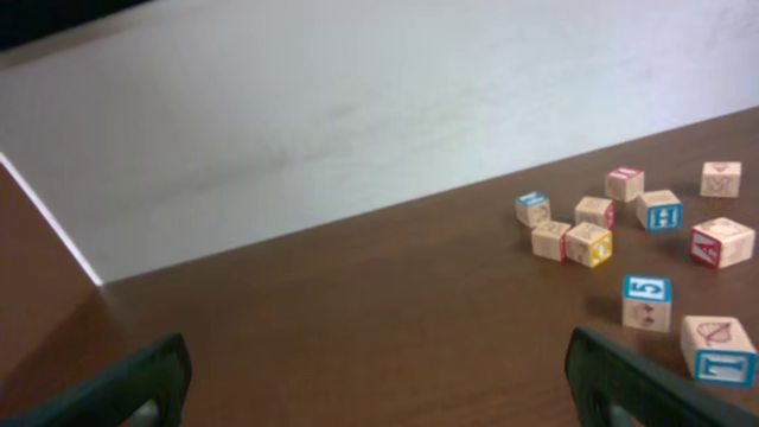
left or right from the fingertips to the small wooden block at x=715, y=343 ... Right
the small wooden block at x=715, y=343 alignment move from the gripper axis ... Right by 21.9 centimeters / down by 11.3 centimeters
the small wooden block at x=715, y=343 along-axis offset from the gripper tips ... 11.6 centimeters
